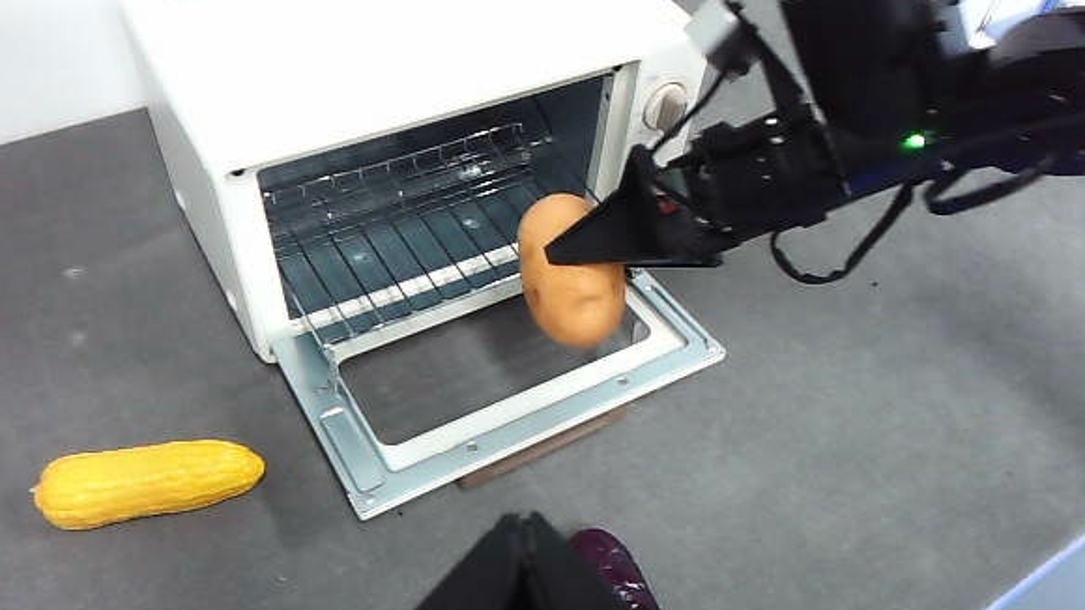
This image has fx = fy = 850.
If the wrist rolled 180 degrees so the camera is upside down, would the potato show up to the right or left of the yellow corn cob?

left

To push the potato toward the yellow corn cob, which side of the potato does my hand go on, left or right, from the camera's view?

right

